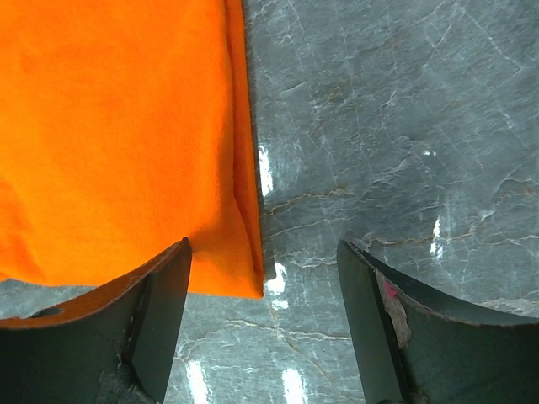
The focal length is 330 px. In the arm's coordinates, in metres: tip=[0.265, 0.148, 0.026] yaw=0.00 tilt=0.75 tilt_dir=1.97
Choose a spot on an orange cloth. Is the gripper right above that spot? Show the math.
Orange cloth: at (128, 159)
Spot straight below the gripper: (274, 239)
Offset right in the picture ≈ -0.062 m
Offset up in the picture ≈ 0.040 m
Picture right, in the arm's axes = (cos(yaw), sin(yaw)) = (cos(0.00), sin(0.00)) = (1.000, 0.000)
Picture up, in the arm's axes = (-sin(yaw), cos(yaw)) = (0.000, 1.000)
Move = offset right × picture right + offset up × picture up = -0.062 × (1.000, 0.000) + 0.040 × (0.000, 1.000) = (-0.062, 0.040) m
Goal = tip + move = (0.265, 0.148) + (-0.062, 0.040) = (0.203, 0.188) m
Length of the move = √((-0.062)² + 0.040²) = 0.074 m
Lined up (within 0.02 m)? 0.074 ≥ 0.02, so no
